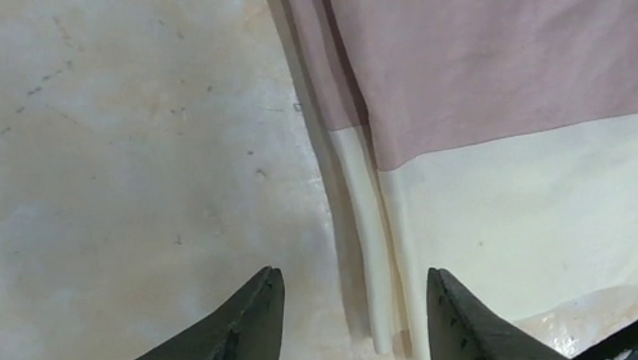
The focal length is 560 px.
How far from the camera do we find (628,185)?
0.717 ft

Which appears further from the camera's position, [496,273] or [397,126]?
[496,273]

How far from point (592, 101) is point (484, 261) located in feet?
0.248

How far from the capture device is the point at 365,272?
18.4 cm

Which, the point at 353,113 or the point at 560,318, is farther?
the point at 560,318

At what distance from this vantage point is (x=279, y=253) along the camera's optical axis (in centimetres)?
17.2

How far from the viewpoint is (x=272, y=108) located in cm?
16.7

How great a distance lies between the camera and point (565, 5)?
0.659 ft

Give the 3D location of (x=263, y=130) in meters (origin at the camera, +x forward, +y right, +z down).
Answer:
(0.167, -0.016, -0.015)

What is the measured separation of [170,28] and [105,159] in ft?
0.129

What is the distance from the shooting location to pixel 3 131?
143 mm

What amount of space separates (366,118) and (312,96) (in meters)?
0.019

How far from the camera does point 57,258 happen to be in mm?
150

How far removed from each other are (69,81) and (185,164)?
0.117 ft

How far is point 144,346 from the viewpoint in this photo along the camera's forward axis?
0.527ft

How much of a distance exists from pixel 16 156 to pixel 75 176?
0.047ft

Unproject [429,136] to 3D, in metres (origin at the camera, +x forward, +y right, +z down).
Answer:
(0.187, 0.037, -0.015)

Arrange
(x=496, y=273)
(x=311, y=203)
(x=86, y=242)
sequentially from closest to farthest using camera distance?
(x=86, y=242), (x=311, y=203), (x=496, y=273)

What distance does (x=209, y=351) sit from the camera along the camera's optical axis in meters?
0.088

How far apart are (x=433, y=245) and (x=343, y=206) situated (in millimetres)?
38

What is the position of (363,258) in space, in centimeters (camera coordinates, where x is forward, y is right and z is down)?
(18.3, 1.5, 2.6)

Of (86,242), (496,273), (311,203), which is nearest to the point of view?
(86,242)

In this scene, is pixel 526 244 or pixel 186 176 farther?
pixel 526 244
